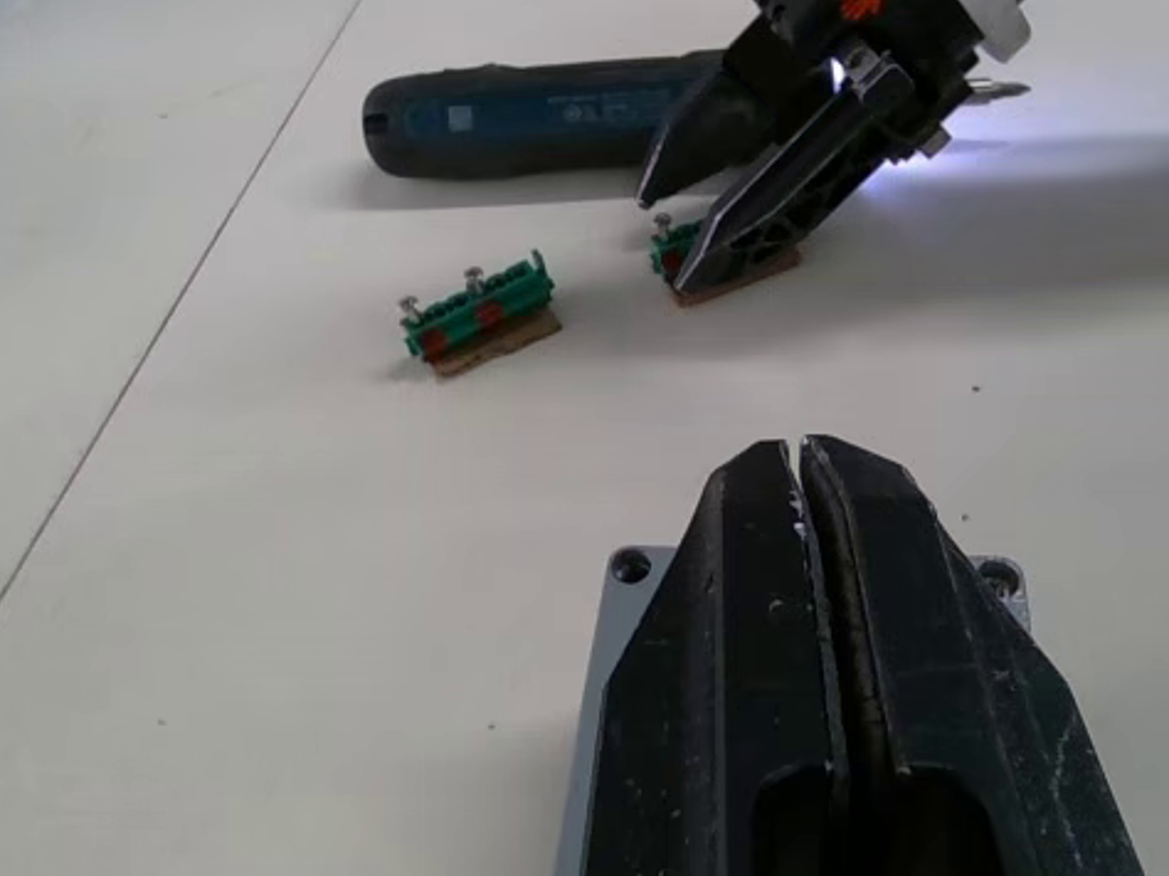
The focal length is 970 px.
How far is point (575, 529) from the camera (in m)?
0.260
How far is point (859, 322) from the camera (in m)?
0.293
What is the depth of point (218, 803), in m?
0.221
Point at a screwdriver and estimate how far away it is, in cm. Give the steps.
Pixel: (566, 104)
Endpoints: (539, 66), (546, 172)
Size in pixels = √((546 − 539)² + (172 − 66)²) = 106 px
True size ≈ 3.6 cm
Distance from the camera = focal length × true size ÷ size in pixels = 970 × 3.6 ÷ 106 = 32.9 cm
